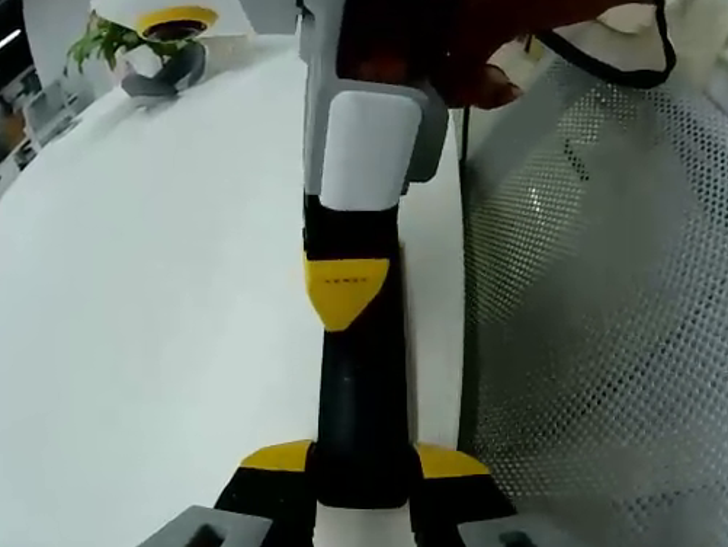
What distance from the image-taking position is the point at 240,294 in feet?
0.554

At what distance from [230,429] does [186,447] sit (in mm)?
28

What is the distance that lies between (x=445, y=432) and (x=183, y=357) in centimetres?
14.2

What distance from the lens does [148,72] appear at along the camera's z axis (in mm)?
407

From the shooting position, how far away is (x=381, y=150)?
0.062 meters

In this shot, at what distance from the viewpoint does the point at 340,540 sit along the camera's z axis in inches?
3.75

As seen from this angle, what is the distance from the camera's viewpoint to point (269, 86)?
0.363 meters

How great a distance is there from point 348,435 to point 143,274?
18.1cm

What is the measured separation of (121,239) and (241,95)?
10.52 inches

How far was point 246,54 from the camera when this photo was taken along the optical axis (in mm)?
478

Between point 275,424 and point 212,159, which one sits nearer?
point 275,424

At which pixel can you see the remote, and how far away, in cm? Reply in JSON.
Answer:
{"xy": [359, 396], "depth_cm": 12.4}

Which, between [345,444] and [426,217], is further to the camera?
[426,217]

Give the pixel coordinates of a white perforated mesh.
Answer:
[644,280]

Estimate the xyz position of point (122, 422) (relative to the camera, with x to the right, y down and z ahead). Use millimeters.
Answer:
(-140, 84, 121)

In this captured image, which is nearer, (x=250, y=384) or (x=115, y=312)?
(x=250, y=384)

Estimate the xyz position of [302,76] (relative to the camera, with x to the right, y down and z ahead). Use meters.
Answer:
(-0.089, -0.290, 0.378)

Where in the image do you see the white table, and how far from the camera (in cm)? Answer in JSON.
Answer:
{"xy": [105, 351], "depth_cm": 14.5}

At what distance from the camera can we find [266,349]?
15.0 cm

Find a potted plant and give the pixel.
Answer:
(141,54)

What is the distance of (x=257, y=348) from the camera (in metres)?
0.150
